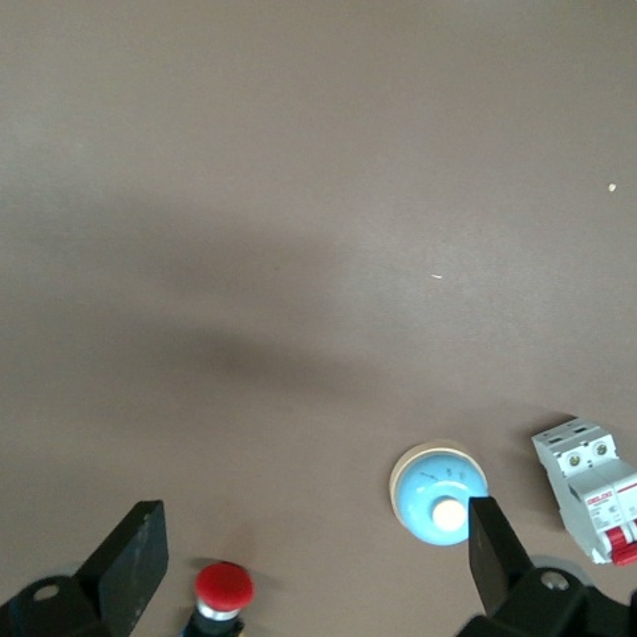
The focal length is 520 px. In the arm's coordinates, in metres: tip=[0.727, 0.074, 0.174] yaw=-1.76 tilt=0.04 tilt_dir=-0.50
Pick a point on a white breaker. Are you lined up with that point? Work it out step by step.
White breaker: pixel (608, 514)
Where the gripper would land: (329, 389)
Error right in the image ≈ 0.157 m
Error up in the image ≈ -0.061 m
Image right, in the arm's axes = (cos(yaw), sin(yaw)) = (cos(-1.76), sin(-1.76)) = (-0.188, -0.982)
Image up, in the arm's axes = (-sin(yaw), cos(yaw)) = (0.982, -0.188)
Move = error right × image right + error up × image up = 0.157 × (-0.188, -0.982) + (-0.061) × (0.982, -0.188) = (-0.089, -0.143) m
Goal = tip + move = (0.727, 0.074) + (-0.089, -0.143) = (0.638, -0.069) m
Length of the move = √((-0.089)² + (-0.143)²) = 0.168 m
Lined up (within 0.02 m)? 0.168 ≥ 0.02, so no
